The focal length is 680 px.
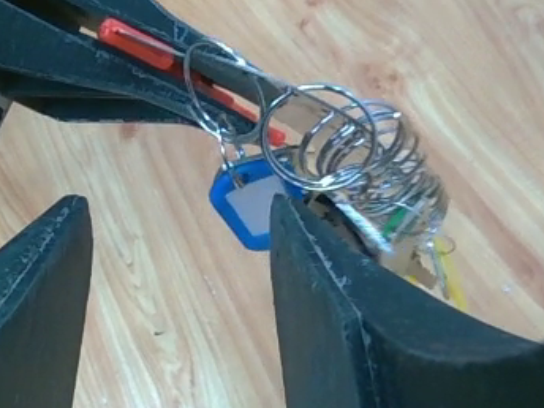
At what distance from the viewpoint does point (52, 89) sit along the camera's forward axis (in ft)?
0.62

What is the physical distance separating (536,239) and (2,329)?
0.34 metres

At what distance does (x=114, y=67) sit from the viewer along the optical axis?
0.557ft

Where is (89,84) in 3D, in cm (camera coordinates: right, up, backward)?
(-4.8, 3.1, -17.0)

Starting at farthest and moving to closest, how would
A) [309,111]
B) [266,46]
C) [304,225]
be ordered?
1. [266,46]
2. [309,111]
3. [304,225]

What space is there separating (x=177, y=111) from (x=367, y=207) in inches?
2.26

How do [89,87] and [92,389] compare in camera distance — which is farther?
[92,389]

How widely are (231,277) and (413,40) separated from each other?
194mm

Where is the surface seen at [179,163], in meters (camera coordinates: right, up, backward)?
(-0.061, 0.026, -0.436)

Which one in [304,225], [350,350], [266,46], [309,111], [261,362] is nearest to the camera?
[350,350]

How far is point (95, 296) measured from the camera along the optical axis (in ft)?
1.32

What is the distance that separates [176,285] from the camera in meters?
0.40

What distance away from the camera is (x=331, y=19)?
0.47 metres

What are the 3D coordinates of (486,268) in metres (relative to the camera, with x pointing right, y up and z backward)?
(0.108, -0.032, -0.371)

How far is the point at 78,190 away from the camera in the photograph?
44.1 cm

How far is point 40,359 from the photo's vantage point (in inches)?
3.76

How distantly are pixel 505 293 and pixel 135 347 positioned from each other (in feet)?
0.65

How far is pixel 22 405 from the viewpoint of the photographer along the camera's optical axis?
86 millimetres

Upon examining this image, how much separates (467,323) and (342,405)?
0.02 meters

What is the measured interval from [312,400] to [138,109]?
0.12 metres

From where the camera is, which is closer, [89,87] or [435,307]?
[435,307]

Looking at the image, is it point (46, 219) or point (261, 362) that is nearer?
point (46, 219)

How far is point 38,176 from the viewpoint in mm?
451
